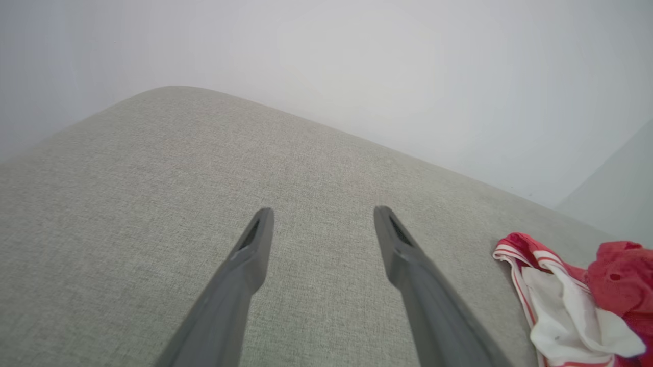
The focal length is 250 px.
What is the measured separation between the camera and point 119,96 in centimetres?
61.6

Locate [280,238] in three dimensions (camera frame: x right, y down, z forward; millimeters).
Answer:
(-38, 56, 215)

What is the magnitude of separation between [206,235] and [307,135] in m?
0.228

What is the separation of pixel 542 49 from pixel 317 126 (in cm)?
49.8

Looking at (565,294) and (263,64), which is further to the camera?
(263,64)

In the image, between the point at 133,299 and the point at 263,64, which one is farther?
the point at 263,64

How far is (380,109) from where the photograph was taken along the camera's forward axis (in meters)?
0.595

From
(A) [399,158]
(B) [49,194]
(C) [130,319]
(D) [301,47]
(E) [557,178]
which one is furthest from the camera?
(E) [557,178]

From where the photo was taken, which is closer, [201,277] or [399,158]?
[201,277]

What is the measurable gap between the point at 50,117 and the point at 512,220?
107.6 cm

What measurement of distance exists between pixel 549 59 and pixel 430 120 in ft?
0.861

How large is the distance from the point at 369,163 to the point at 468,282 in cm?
19.0

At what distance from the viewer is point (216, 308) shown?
6.4 centimetres

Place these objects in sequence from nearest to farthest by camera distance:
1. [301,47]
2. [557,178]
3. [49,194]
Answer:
1. [49,194]
2. [301,47]
3. [557,178]

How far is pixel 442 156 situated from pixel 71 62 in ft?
3.094

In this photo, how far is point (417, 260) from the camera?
74 millimetres

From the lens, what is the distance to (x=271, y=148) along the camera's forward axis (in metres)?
0.322

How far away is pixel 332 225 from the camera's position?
0.798 feet

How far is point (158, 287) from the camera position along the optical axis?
160 millimetres

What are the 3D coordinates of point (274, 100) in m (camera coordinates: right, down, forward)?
(-0.117, -0.171, 0.597)

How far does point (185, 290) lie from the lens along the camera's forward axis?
0.537 ft

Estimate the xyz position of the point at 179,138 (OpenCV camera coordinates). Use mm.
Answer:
(-170, -39, 293)

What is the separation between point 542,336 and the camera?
0.686 ft
